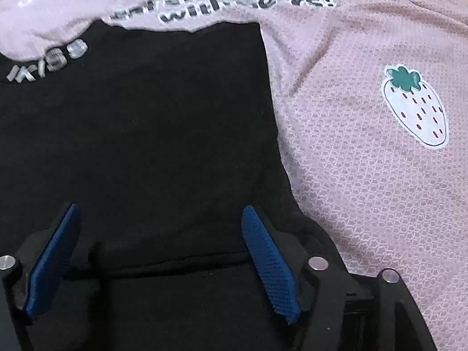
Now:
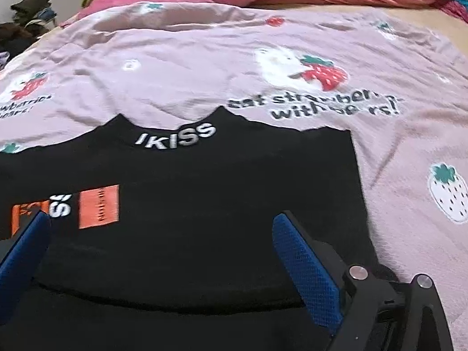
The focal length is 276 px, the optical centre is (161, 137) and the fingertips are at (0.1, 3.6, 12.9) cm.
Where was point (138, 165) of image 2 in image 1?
[7, 104]
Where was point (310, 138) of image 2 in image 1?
[200, 35]
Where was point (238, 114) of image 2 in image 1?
[116, 24]
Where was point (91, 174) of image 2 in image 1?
out of view
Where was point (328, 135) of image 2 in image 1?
[227, 31]
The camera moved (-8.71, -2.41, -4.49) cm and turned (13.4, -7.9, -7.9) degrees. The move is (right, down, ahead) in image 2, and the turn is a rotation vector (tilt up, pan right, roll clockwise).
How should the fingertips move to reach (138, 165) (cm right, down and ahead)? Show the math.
Match in image 1: (7, 104)
Lens distortion: too large to triangulate
Estimated depth ≈ 29.2 cm
Right of the camera = (x - centre x) · depth / focal length = (138 - 161) · 29.2 / 276 = -2.4 cm
Down from the camera = (y - centre y) · depth / focal length = (165 - 137) · 29.2 / 276 = 3.0 cm
Offset = (right, down, depth) - fingertips = (-2.4, 3.0, 29.2) - (0.1, 3.6, 12.9) = (-2.5, -0.6, 16.3) cm
Between the fingers? no
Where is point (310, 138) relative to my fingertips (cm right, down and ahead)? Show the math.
Match in image 1: (200, 35)
Lens distortion: too large to triangulate
Estimated depth ≈ 25.5 cm
Right of the camera ≈ 15.4 cm
Down from the camera ≈ 0.1 cm
Offset = (right, down, depth) - fingertips = (15.4, 0.1, 25.5) - (0.1, 3.6, 12.9) = (15.3, -3.5, 12.6) cm
Between the fingers? no
